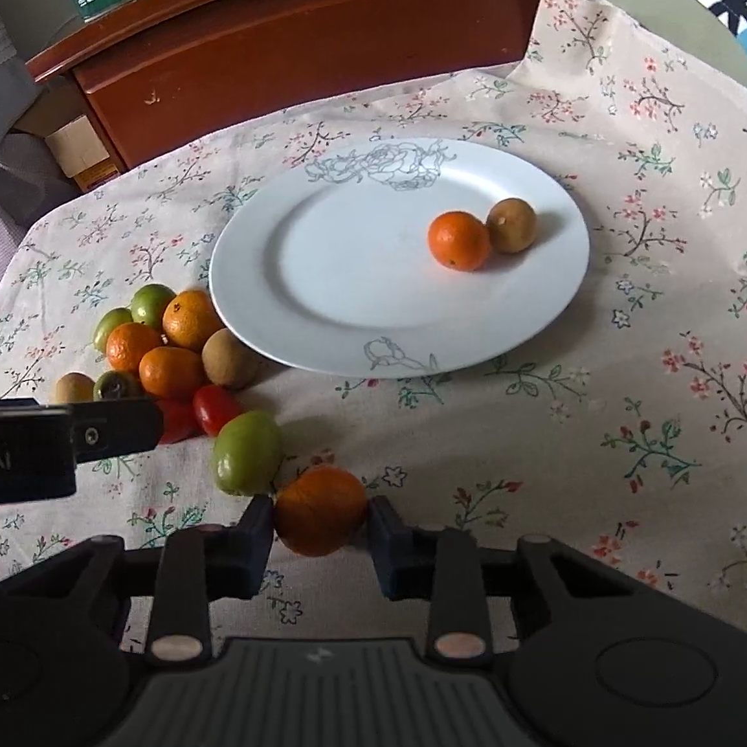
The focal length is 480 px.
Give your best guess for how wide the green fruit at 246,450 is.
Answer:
Around 1.1in.
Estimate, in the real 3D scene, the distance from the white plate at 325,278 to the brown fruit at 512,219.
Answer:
Around 4.0in.
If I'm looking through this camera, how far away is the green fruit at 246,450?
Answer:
Around 7.3in.
